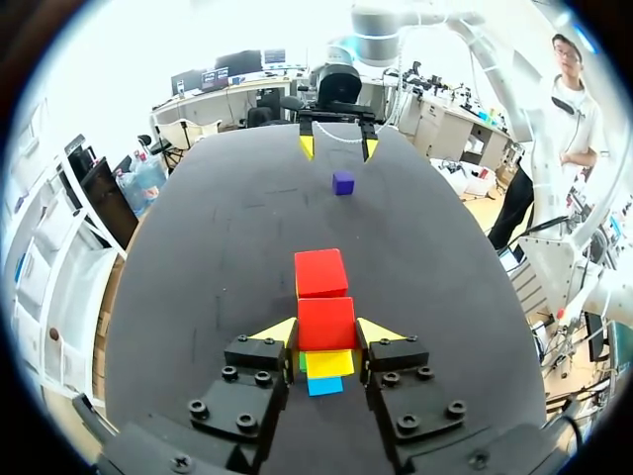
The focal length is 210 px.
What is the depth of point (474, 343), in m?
0.201
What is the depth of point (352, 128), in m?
0.593
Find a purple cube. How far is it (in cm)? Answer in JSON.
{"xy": [341, 178], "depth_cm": 34.5}
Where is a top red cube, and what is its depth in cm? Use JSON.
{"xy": [319, 269], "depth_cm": 12.8}
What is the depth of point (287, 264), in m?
0.268
